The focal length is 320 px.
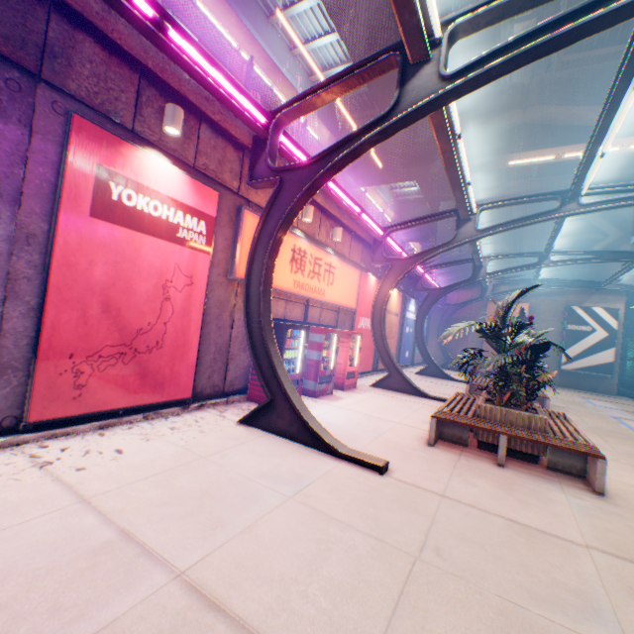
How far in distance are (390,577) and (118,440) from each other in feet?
13.6

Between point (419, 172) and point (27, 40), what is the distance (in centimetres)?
1966

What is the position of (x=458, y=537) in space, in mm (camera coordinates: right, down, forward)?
(1516, 2367, 3404)

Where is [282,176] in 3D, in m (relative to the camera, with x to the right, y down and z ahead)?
(-0.67, -2.75, 6.23)

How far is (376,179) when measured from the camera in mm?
21500

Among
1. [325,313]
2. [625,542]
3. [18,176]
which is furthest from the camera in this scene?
[325,313]

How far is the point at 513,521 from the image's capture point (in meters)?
3.86

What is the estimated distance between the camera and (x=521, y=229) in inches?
941

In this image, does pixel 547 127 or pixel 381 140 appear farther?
pixel 547 127

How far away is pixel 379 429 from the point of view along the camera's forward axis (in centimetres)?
690

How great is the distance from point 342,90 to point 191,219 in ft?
12.0

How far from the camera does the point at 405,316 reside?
64.9 ft

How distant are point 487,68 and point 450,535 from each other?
236 inches

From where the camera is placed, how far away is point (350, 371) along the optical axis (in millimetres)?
11203

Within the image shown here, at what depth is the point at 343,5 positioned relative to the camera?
11648mm

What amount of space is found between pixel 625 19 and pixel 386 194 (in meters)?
25.8

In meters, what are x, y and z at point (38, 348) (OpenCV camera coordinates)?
(-3.80, 0.42, 4.32)

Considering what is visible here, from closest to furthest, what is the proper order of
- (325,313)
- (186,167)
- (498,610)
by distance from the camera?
(498,610), (186,167), (325,313)

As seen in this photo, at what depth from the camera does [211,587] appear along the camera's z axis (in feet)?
7.87

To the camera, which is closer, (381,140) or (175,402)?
(381,140)

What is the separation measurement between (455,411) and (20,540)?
680 centimetres

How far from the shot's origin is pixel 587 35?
406cm

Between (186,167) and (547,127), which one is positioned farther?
(547,127)
